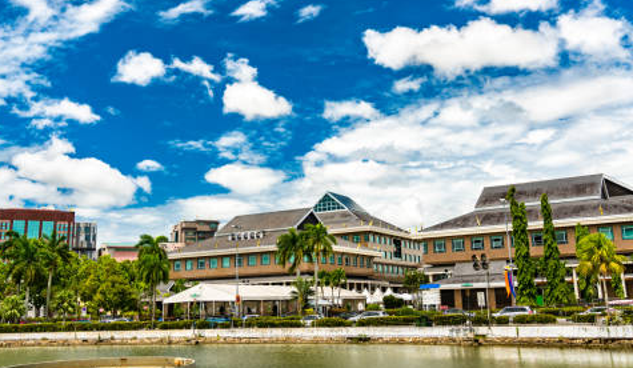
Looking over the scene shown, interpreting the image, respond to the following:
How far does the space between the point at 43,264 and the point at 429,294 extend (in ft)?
142

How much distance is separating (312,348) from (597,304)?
28857mm

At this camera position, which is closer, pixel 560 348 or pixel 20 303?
pixel 560 348

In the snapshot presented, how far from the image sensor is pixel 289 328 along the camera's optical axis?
1879 inches

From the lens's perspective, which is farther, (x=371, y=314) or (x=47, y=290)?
(x=47, y=290)

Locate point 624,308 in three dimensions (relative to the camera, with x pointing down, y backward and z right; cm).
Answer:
(867, -4248, 2143)

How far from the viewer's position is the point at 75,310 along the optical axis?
256ft

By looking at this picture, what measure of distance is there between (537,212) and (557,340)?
1733 inches

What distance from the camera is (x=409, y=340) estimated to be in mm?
42788

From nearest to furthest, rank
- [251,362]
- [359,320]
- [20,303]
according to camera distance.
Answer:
1. [251,362]
2. [359,320]
3. [20,303]

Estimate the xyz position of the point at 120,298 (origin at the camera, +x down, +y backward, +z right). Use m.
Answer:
(13.25, -71.97, -22.78)

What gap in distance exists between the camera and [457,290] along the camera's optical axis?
74869 millimetres

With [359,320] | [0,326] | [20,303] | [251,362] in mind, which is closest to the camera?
[251,362]

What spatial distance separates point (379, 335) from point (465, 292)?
3320cm

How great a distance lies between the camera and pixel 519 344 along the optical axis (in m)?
39.0

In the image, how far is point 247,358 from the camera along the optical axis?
124ft

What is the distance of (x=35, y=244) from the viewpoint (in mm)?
73048

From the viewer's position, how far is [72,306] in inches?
3031

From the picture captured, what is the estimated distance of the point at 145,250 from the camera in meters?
65.6

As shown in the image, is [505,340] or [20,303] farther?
[20,303]

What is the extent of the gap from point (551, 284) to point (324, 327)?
2373 centimetres

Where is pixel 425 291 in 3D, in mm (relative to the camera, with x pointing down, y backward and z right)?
(12208, -69811, 12448)

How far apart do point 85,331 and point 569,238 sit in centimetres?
5554
